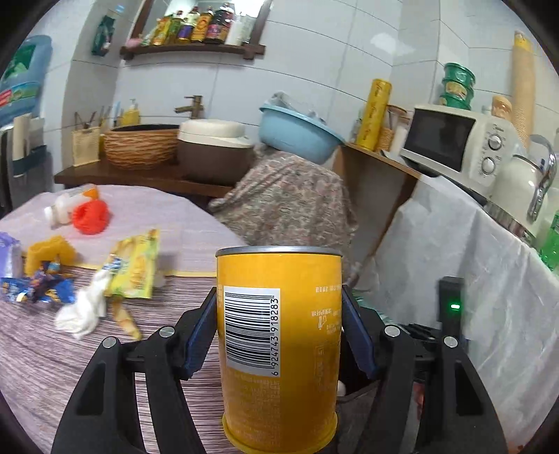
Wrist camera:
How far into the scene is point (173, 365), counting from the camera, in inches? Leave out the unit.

2.4

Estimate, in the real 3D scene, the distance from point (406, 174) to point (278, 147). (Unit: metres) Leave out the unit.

0.550

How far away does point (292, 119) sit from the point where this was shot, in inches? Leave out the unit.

24.6

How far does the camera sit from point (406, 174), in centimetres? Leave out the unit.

77.5

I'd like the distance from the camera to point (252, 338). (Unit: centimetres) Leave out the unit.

8.2

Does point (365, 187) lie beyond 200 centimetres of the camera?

no

